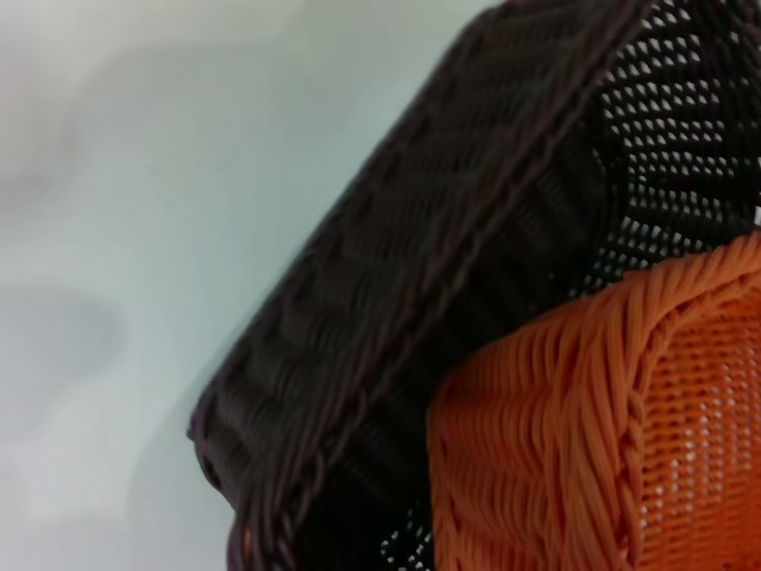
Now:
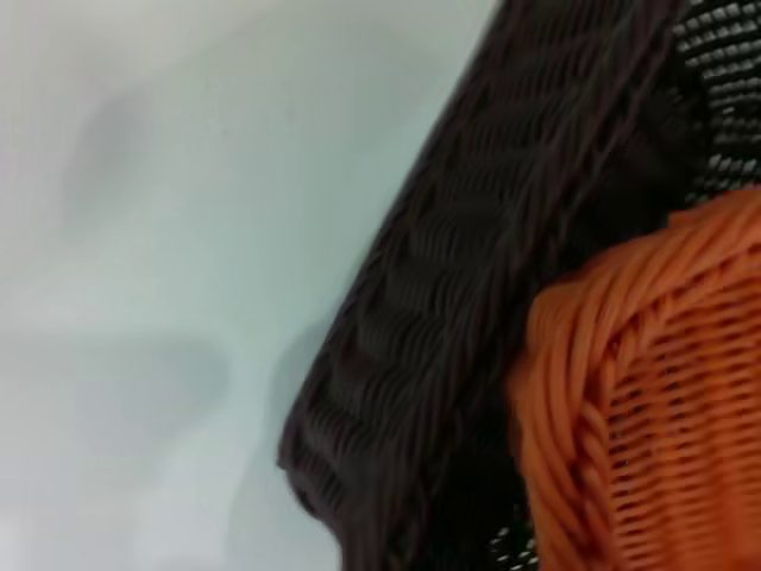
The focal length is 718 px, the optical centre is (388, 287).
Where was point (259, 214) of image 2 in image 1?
[176, 253]
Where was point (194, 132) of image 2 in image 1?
[124, 170]
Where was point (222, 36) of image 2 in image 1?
[167, 87]
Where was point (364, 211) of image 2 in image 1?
[279, 262]
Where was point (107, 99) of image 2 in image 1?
[45, 130]
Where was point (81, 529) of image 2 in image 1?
out of view
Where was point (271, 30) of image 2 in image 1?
[215, 88]
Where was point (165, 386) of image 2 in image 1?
[56, 403]
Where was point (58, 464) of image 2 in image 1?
out of view
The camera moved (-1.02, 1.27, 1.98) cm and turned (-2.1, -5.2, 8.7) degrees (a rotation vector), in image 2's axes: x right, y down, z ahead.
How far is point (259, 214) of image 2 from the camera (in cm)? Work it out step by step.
Match in image 1: (176, 253)
Lens distortion: small
Without the rotation = (176, 253) rotated by (2.1, 5.2, -8.7) degrees = (240, 255)
Shift in y = 255 − 214 = 41 px
Pixels from centre = 255 − 287 = -32 px
Depth = (focal length × move down − pixels from centre × move ahead) / shift = (718 × 1.27 − (-32) × 1.98) / 41 = (911.86 − (-63.36)) / 41 = 975.22 / 41 = 23.8 cm
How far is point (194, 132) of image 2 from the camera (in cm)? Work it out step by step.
Match in image 1: (124, 170)
Lens distortion: small
Without the rotation = (124, 170) rotated by (2.1, 5.2, -8.7) degrees = (178, 182)
Shift in y = 182 − 132 = 50 px
Pixels from centre = 182 − 287 = -105 px
Depth = (focal length × move down − pixels from centre × move ahead) / shift = (718 × 1.27 − (-105) × 1.98) / 50 = (911.86 − (-207.9)) / 50 = 1119.76 / 50 = 22.4 cm
